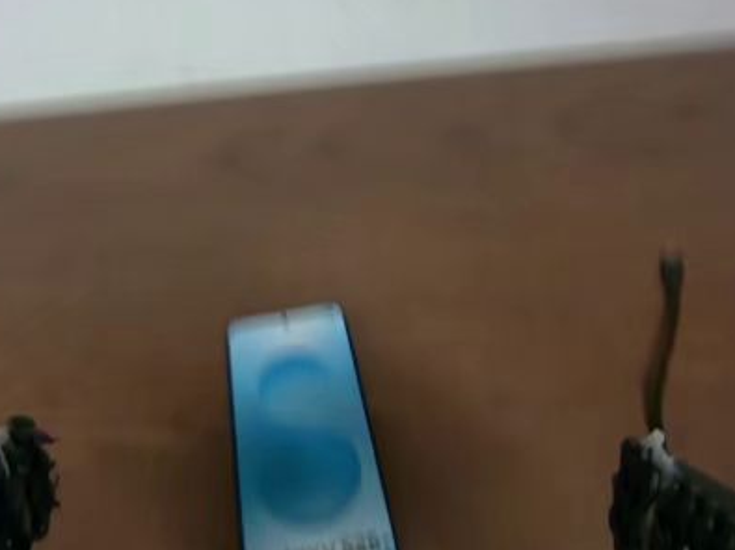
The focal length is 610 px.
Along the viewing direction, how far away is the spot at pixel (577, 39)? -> ~57.4 cm
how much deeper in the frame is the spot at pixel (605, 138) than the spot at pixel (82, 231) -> ~6.6 cm
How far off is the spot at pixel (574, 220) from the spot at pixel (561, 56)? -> ~21.6 cm
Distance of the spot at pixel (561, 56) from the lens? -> ~57.0 cm
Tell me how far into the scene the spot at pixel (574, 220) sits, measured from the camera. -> ~43.6 cm
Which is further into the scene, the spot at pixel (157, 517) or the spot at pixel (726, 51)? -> the spot at pixel (726, 51)
